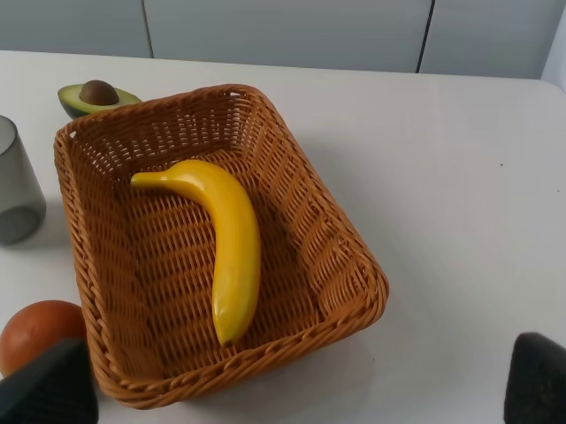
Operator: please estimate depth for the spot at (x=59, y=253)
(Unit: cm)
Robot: 47.4 cm
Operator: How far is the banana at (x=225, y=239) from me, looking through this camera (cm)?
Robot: 42.2 cm
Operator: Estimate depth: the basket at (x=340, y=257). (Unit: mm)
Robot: 410 mm
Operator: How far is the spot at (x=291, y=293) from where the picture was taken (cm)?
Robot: 43.5 cm
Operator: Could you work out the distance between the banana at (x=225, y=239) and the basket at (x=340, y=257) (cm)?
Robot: 9.1 cm
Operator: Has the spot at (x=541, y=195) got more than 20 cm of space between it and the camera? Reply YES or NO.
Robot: YES
